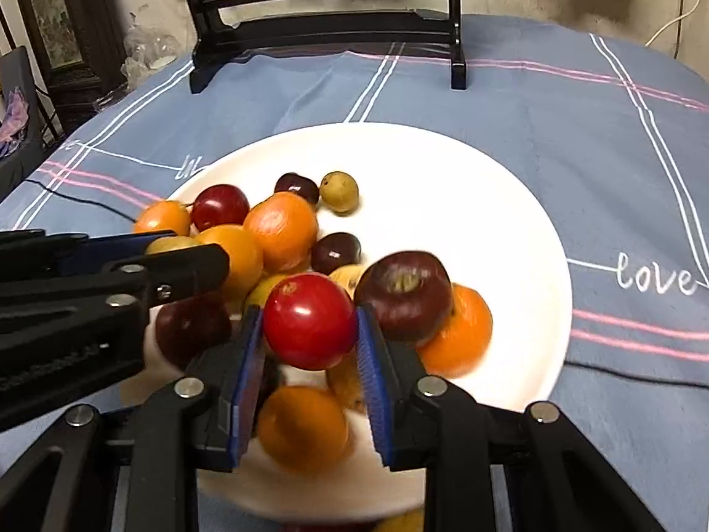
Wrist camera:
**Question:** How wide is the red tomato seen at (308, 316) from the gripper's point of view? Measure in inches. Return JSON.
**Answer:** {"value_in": 1.1}

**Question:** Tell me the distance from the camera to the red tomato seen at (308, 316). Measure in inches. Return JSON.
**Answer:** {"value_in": 4.1}

